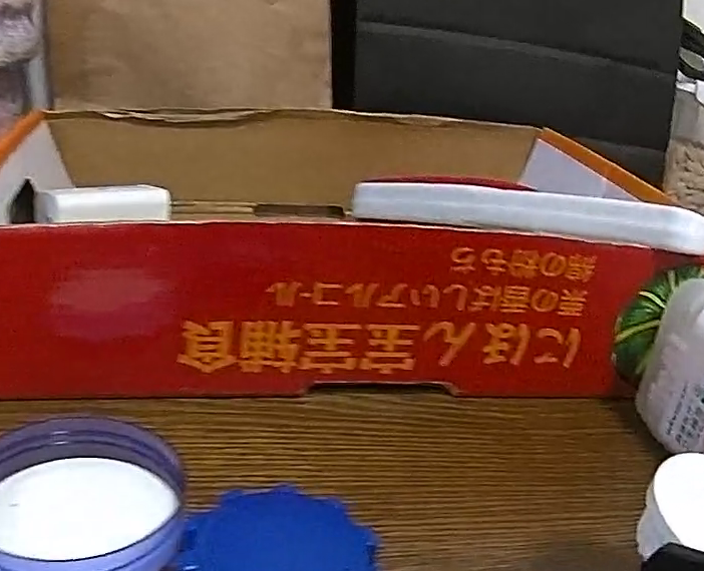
(1) Give me the range from the camera to pixel (290, 119). Answer in a sentence.
Solution: In camera coordinates, pixel (290, 119) has a depth of 454 millimeters.
(2) which is deeper pixel (91, 58) or pixel (694, 458)
Answer in a sentence.
Solution: As for pixel (91, 58) and pixel (694, 458), the farther away is pixel (91, 58).
(3) distance camera pixel (225, 292)
Answer in a sentence.
Solution: Pixel (225, 292) lies at roughly 248 millimeters from the camera.
(4) Pixel (184, 400) from pixel (290, 119), distance? Answer in a sentence.
Solution: The straight-line distance between pixel (184, 400) and pixel (290, 119) is 239 millimeters.
(5) Say the depth of pixel (490, 268). Answer in a sentence.
Solution: From the lens, pixel (490, 268) is about 264 millimeters away.
(6) distance from camera to pixel (184, 400)? Answer in a sentence.
Solution: In camera coordinates, pixel (184, 400) has a depth of 265 millimeters.
